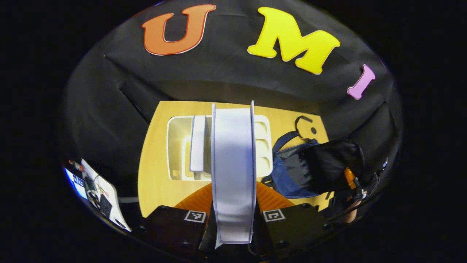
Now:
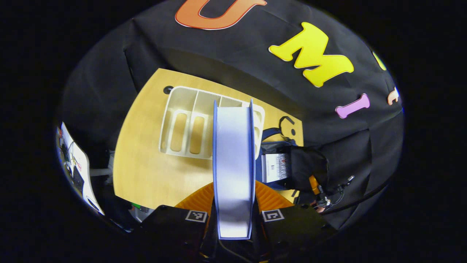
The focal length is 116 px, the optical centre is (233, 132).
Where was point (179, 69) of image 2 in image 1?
[179, 98]
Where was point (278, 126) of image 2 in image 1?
[294, 129]
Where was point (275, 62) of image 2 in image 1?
[262, 63]
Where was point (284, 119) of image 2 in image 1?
[300, 119]
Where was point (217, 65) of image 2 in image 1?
[209, 85]
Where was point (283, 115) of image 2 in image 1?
[297, 115]
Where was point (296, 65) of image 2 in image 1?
[284, 59]
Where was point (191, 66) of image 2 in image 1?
[187, 92]
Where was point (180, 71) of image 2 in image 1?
[180, 100]
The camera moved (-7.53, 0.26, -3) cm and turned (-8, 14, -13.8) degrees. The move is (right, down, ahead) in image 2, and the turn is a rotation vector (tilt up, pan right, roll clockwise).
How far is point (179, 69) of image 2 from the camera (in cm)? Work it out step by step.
Same point in image 1: (179, 98)
Lens distortion: too large to triangulate
Estimated depth ≈ 48.5 cm
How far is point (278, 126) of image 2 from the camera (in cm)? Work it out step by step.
Same point in image 1: (294, 129)
Lens distortion: too large to triangulate
Estimated depth ≈ 71.9 cm
